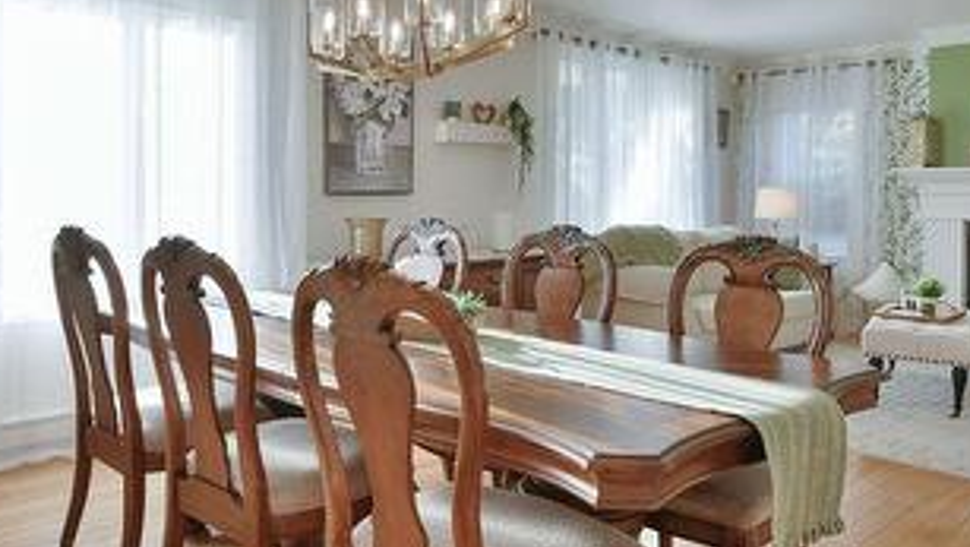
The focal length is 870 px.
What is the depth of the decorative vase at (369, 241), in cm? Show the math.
Opposite edges: (366, 216), (366, 258)
Physical span ≈ 22.3 cm
Span in pixels = 258 − 216 = 42 px
Distance from the camera = focal length × physical span / span in pixels = 870 × 22.3 / 42 = 461.9 cm
